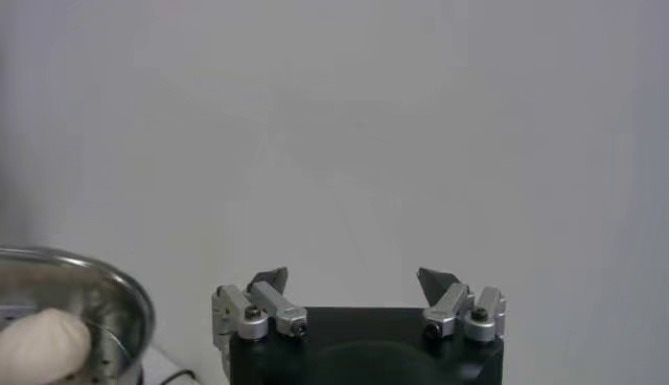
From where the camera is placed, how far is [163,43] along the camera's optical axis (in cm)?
59.0

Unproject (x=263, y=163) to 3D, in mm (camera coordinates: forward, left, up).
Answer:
(491, 107, 43)

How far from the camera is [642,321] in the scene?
0.310 m

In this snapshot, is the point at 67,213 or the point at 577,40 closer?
the point at 577,40

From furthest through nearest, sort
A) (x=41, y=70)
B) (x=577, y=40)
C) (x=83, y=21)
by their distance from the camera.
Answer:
1. (x=41, y=70)
2. (x=83, y=21)
3. (x=577, y=40)

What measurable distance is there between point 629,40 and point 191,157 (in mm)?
569

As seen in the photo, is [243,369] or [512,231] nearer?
[243,369]

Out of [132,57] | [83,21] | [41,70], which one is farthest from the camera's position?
[41,70]

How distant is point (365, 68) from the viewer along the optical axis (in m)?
0.415

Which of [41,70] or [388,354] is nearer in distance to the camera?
[388,354]

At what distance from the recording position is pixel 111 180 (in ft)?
2.188

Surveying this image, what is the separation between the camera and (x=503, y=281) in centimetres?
35.9

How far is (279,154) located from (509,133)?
0.288 meters

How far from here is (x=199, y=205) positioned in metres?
0.556

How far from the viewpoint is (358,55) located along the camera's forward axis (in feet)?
1.374

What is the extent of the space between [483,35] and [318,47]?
7.86 inches

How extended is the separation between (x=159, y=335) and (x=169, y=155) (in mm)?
317

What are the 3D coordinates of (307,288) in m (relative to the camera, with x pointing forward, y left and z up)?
(0.465, 0.042, -0.128)

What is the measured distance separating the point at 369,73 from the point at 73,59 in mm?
695

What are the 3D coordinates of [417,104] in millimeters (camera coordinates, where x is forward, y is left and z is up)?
(388, -90, 102)

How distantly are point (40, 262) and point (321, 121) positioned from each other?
36.0cm

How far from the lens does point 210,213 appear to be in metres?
0.545

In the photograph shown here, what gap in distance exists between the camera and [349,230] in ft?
1.425
